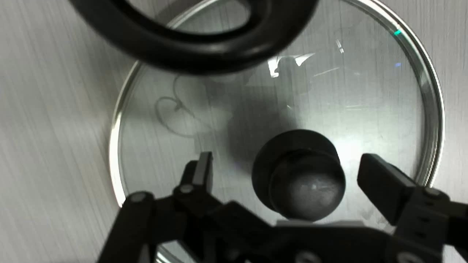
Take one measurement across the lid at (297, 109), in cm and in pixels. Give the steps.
Actual span ≈ 24.7 cm
Opposite edges: (119, 100), (443, 118)
Span in the image = √((443 − 119)² + (118 − 100)²) = 324 px
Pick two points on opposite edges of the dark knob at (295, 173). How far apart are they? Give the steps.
Actual span ≈ 5.5 cm
Opposite edges: (253, 169), (344, 179)
Span in the image = √((344 − 253)² + (179 − 169)²) = 92 px
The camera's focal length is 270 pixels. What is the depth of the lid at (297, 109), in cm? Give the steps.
Depth = focal length × actual span / span in the image = 270 × 24.7 / 324 = 20.6 cm
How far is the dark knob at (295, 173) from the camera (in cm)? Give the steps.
Depth = focal length × actual span / span in the image = 270 × 5.5 / 92 = 16.1 cm
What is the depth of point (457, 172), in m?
0.23
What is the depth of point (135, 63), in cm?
17.6
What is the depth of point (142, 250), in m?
0.08
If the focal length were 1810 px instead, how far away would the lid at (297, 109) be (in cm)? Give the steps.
Depth = focal length × actual span / span in the image = 1810 × 24.7 / 324 = 138.0 cm
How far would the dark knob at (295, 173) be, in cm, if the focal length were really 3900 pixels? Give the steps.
Depth = focal length × actual span / span in the image = 3900 × 5.5 / 92 = 233.2 cm
